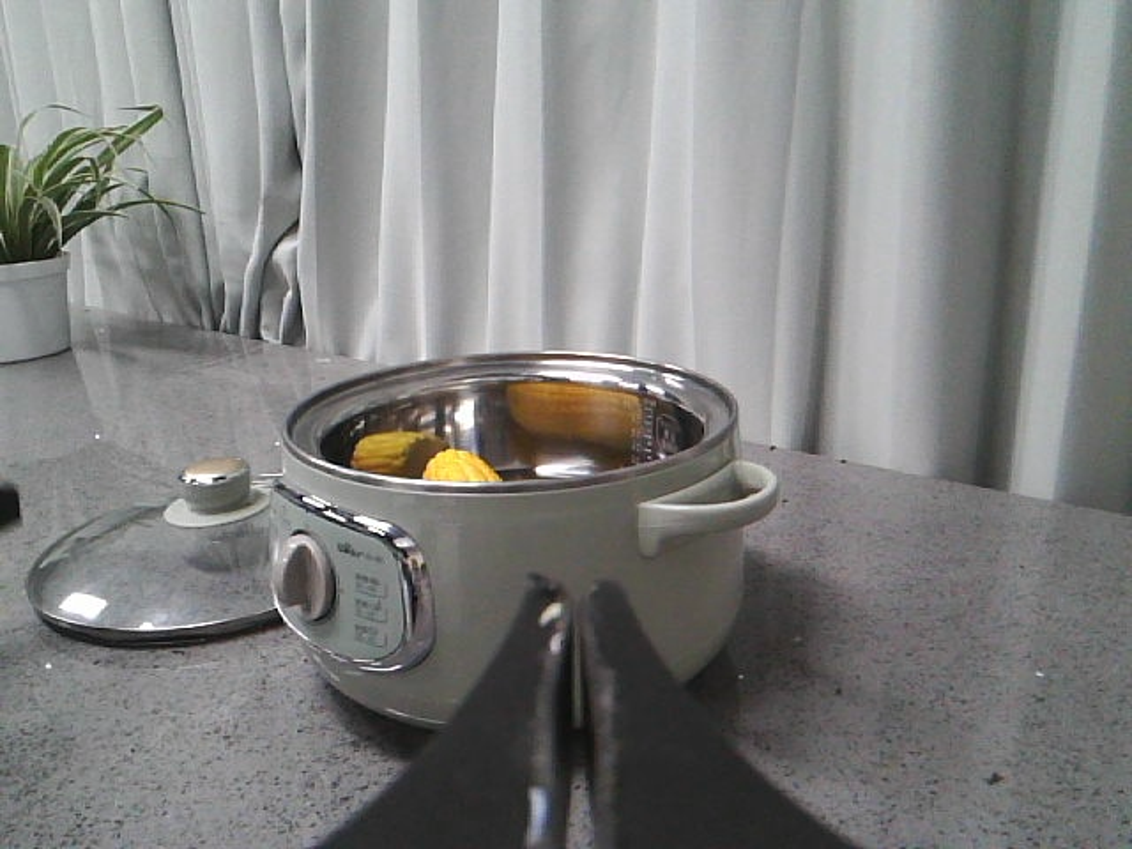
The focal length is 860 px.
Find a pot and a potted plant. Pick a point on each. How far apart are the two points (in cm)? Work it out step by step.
Pot: at (627, 487), depth ≈ 35.2 cm
Potted plant: at (68, 186), depth ≈ 121.2 cm
Offset in the image plane ≈ 79.7 cm
Depth offset = 121.2 − 35.2 = 86.0 cm
Total distance = √(offset in the image plane² + depth offset²) = √(79.7² + 86.0²) = 117.3 cm
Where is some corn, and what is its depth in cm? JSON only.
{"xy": [395, 451], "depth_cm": 51.2}
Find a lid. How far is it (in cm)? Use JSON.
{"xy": [151, 573], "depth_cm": 55.9}
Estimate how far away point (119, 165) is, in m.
1.317
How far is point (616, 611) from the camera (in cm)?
10.2
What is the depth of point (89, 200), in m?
1.236
